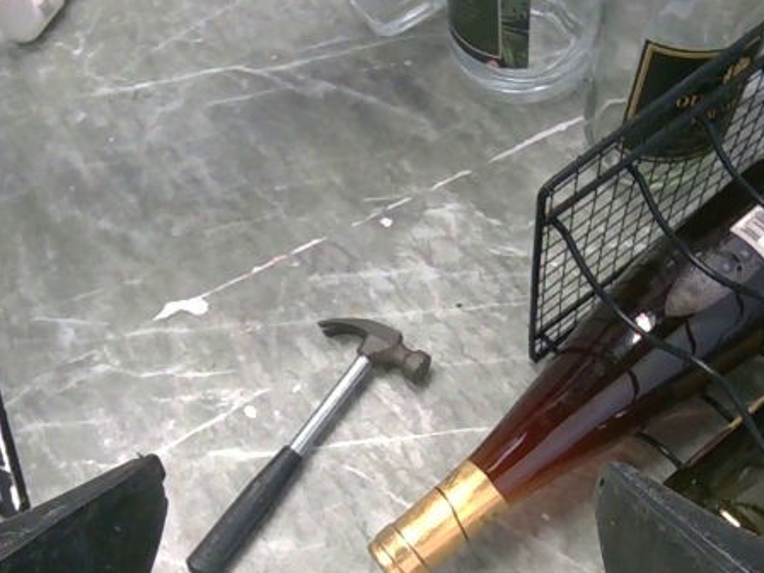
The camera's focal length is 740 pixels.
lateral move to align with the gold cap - Right 1.3 inches.
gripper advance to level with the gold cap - 3.6 inches.
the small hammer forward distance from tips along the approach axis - 7.7 inches.
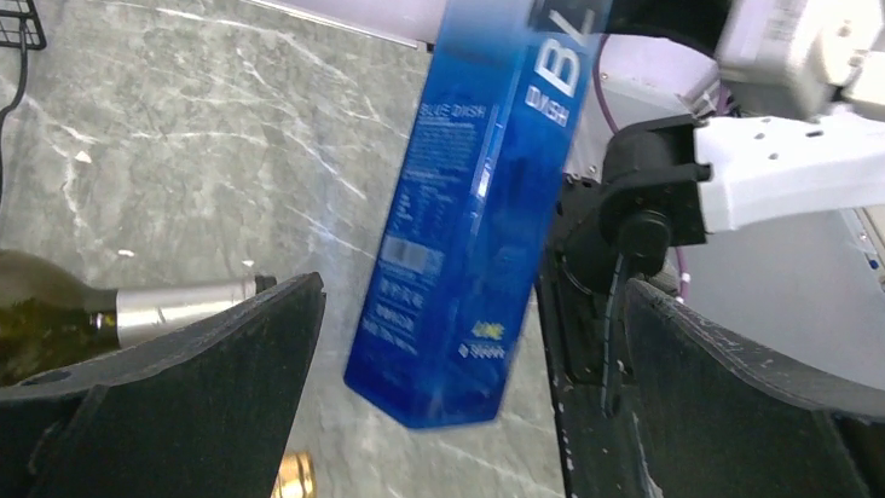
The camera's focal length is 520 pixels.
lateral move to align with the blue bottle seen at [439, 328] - Left 0.7 inches.
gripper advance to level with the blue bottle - 1.0 inches.
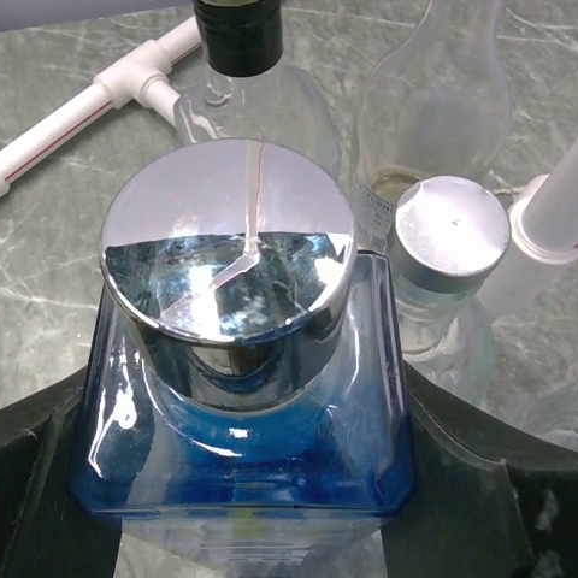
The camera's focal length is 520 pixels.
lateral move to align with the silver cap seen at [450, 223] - Right 2.2 inches.
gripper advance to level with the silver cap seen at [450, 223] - 1.1 inches.
